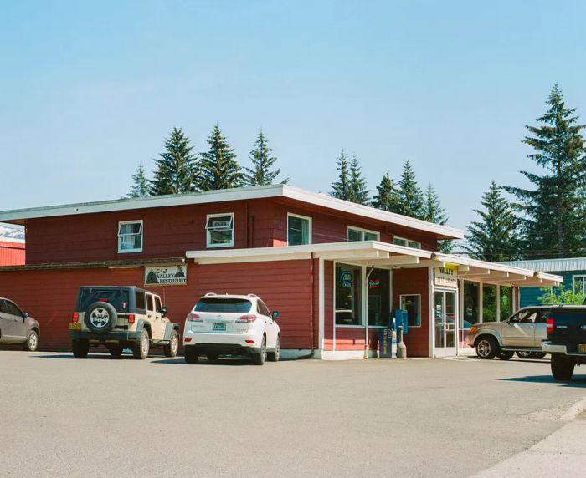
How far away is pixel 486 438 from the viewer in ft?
30.6

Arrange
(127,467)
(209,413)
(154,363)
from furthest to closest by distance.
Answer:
(154,363) > (209,413) > (127,467)

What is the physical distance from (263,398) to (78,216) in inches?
878

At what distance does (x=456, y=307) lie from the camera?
31.5 meters

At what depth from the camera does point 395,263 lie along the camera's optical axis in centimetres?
2817

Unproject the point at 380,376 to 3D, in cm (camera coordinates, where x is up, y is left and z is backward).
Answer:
(-296, -188, -1794)

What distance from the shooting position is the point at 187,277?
92.2ft

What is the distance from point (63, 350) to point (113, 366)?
1168 cm

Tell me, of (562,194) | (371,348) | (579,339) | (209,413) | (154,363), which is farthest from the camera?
(562,194)

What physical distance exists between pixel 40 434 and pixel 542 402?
804 cm

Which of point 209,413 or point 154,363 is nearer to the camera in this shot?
point 209,413

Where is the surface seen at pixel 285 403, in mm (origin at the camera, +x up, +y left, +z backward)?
(-2416, 117, -12258)

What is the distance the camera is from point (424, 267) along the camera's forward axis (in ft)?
98.3

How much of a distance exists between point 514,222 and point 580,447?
66574mm

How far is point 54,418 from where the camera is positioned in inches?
394

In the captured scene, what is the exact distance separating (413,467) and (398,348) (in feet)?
68.4

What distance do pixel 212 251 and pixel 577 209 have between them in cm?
5044

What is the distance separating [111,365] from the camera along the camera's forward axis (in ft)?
63.0

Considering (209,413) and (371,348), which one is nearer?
(209,413)

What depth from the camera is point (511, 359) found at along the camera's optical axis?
2897cm

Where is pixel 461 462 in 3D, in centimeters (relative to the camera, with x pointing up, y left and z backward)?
(-210, -158, -784)

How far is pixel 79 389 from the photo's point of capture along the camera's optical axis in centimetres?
1327

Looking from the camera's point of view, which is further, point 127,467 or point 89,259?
point 89,259
